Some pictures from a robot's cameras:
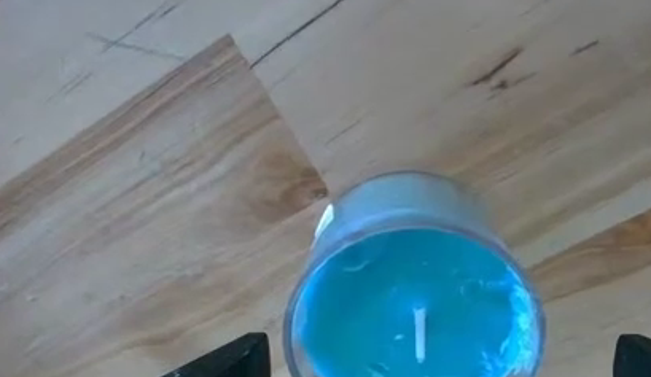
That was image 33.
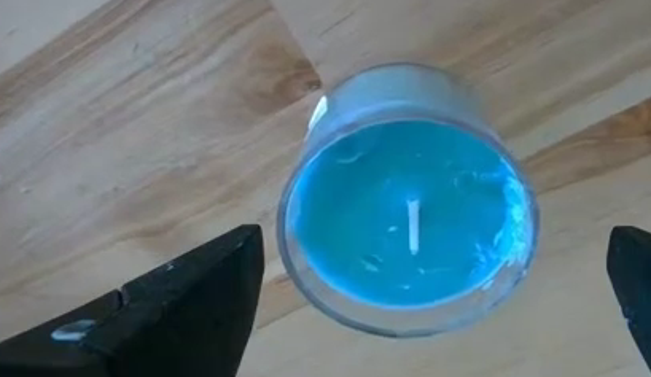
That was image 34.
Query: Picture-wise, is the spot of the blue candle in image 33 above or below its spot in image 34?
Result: below
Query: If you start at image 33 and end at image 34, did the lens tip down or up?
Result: down
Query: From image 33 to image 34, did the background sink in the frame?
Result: no
